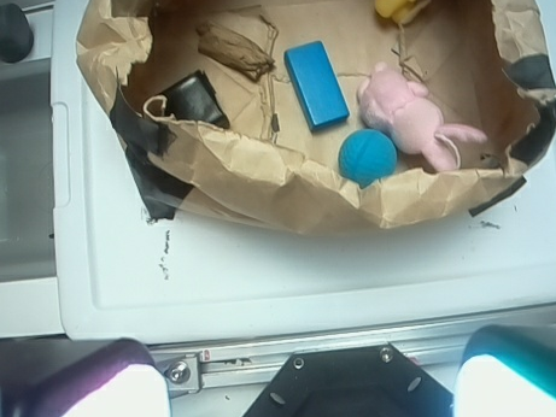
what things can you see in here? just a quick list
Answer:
blue block, blue ball, pink plush toy, black block, crumpled brown thing, yellow object, paper-lined bin
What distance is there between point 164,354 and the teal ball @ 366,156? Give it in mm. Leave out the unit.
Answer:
211
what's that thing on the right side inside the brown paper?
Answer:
it's a pink plush toy lying on the paper.
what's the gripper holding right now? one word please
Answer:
nothing
